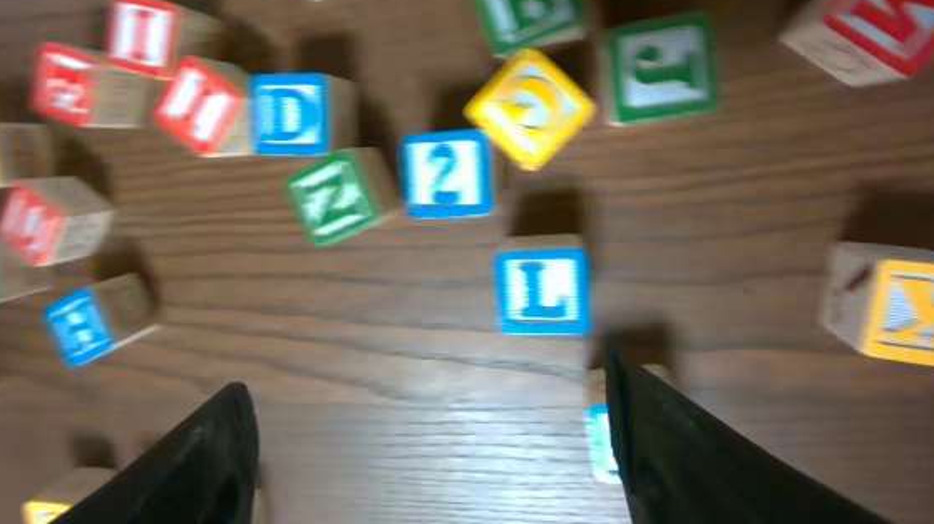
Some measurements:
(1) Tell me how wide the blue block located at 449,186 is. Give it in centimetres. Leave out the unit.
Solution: 3.2
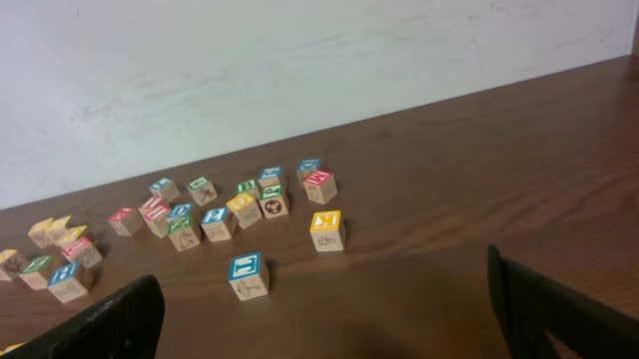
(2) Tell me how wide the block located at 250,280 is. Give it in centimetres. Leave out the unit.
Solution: 3.7
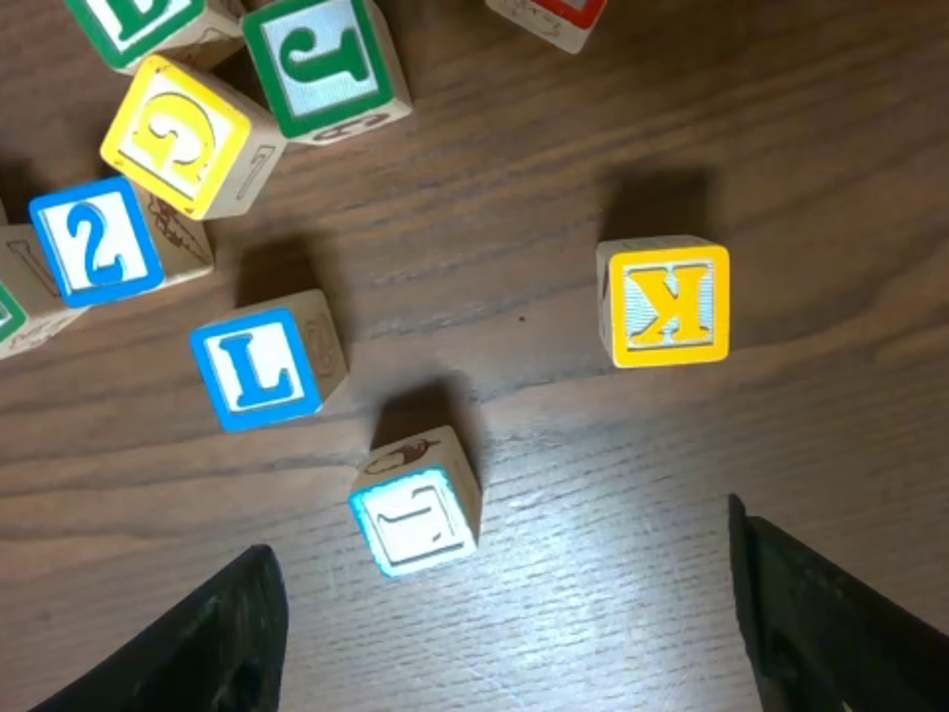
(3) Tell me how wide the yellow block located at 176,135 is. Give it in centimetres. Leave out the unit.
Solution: 3.0
